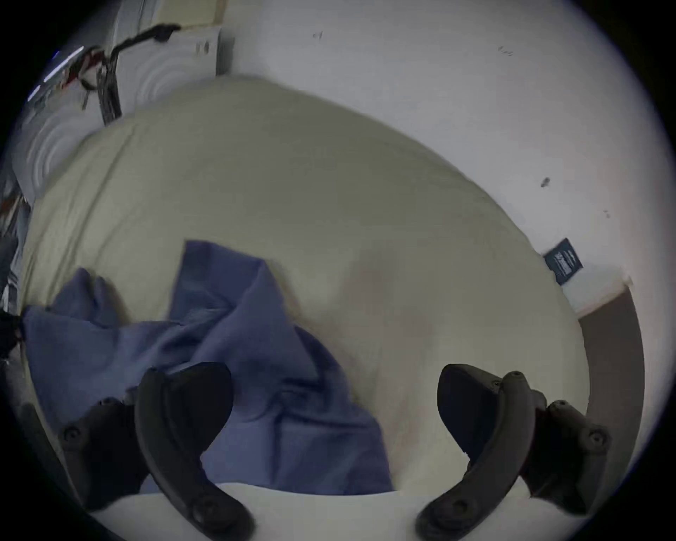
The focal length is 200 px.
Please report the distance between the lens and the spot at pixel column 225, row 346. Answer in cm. 13.7
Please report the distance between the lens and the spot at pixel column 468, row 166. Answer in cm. 52.8
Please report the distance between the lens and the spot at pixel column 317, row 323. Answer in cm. 16.9
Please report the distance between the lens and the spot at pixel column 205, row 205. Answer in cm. 19.1
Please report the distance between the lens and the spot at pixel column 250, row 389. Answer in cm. 12.8
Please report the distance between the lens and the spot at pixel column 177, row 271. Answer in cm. 15.0
